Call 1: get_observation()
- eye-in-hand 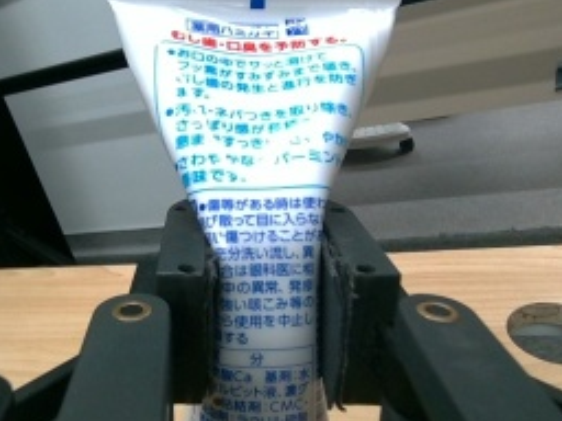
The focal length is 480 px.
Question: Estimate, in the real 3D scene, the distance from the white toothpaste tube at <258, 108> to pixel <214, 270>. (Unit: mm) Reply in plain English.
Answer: Somewhere around 31 mm.

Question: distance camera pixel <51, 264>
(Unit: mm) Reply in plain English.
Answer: Approximately 1372 mm.

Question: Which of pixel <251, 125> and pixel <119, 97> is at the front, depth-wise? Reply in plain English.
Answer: pixel <251, 125>

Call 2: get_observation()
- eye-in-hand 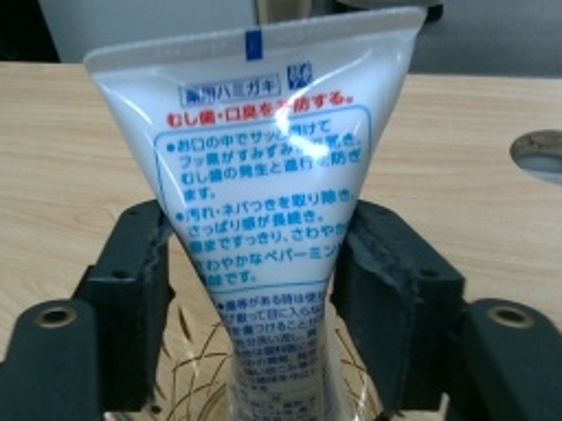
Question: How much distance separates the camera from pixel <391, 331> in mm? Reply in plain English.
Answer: Roughly 79 mm from the viewpoint.

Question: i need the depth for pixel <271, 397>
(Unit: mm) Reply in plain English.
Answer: It's 97 mm away.

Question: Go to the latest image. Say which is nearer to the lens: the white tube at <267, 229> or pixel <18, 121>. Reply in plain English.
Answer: The white tube at <267, 229> is closer to the camera.

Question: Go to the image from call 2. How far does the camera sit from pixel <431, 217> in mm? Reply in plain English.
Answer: Around 259 mm.

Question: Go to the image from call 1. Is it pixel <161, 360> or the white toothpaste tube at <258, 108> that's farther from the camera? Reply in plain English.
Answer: The white toothpaste tube at <258, 108> is deeper.

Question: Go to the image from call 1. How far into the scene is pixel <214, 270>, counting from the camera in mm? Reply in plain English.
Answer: I'd say 84 mm.

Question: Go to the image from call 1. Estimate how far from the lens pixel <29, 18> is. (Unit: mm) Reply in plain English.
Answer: About 1273 mm from the camera.

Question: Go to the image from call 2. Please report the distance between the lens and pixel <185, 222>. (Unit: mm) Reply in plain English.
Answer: 84 mm, roughly.

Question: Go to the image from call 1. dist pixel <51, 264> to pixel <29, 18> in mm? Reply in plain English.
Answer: I get 724 mm.

